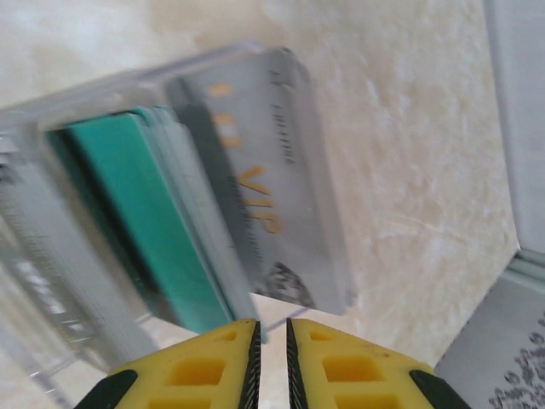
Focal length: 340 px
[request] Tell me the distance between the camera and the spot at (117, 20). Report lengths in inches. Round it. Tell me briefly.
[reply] Somewhere near 5 inches.
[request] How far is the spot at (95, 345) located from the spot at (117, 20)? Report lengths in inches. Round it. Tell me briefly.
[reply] 5 inches or so.
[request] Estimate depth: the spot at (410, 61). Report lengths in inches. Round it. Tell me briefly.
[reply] Estimated at 9 inches.
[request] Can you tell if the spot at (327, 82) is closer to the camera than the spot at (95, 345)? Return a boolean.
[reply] False
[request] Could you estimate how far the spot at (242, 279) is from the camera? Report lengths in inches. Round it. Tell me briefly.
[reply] Looks like 4 inches.
